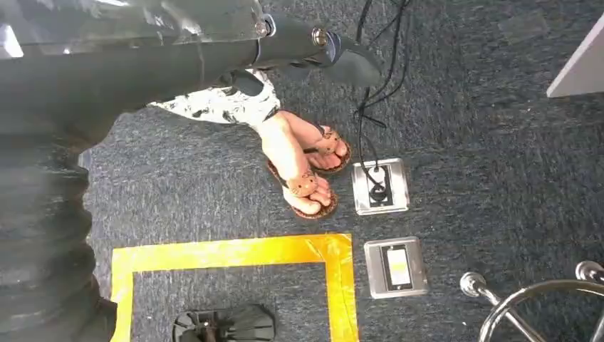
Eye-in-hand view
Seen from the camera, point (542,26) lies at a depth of 69.9 centimetres.
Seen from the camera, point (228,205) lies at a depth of 76.6 centimetres.
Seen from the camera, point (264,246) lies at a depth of 73.3 centimetres.
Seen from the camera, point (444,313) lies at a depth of 64.3 centimetres.
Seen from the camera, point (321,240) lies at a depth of 71.3 centimetres.
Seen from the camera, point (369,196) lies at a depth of 70.9 centimetres.
